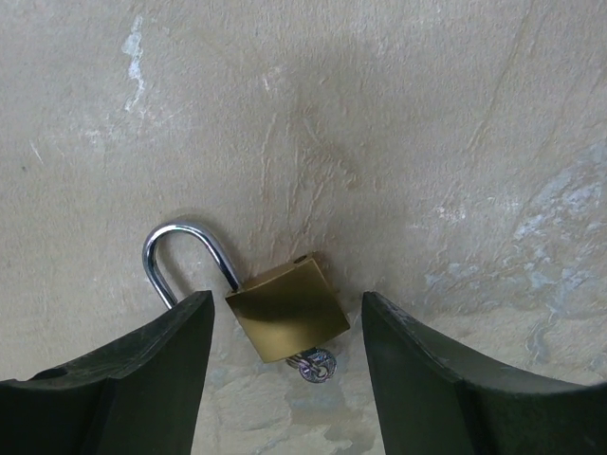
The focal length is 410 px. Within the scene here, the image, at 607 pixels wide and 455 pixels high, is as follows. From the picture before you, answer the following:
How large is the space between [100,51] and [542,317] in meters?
0.18

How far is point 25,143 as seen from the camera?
14.4 centimetres

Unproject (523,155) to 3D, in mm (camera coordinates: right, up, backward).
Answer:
(73, 24, -138)

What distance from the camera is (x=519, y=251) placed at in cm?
14.8

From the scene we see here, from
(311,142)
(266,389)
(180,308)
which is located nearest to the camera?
(180,308)

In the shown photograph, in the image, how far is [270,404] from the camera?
0.17 m

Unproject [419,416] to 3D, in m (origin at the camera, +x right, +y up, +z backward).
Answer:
(0.023, -0.038, -0.083)

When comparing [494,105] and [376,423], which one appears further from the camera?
[376,423]

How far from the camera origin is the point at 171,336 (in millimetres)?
96

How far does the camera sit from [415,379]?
86 millimetres

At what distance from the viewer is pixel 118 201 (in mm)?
149

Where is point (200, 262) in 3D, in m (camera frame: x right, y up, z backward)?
(-0.039, -0.013, -0.155)

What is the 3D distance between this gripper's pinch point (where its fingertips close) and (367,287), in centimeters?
3.2

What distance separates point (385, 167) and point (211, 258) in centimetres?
7.2

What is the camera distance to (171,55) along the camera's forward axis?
133 millimetres

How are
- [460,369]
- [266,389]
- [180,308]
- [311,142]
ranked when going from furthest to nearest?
[266,389] > [311,142] > [180,308] > [460,369]

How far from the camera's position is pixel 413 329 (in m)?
0.10

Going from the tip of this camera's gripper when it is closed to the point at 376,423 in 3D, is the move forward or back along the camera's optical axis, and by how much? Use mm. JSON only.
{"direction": "forward", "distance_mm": 28}

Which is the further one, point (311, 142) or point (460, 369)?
point (311, 142)

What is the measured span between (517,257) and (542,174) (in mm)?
30

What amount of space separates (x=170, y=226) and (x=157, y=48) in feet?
0.20

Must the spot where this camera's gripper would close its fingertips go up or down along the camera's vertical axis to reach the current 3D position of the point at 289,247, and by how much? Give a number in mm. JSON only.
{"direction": "up", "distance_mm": 21}

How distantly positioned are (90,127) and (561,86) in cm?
15.6

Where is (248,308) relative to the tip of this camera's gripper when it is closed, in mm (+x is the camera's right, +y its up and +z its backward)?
(-12, 1, 9)

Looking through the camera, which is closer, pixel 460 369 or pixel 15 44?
pixel 460 369

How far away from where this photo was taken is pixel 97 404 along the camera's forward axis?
59 millimetres
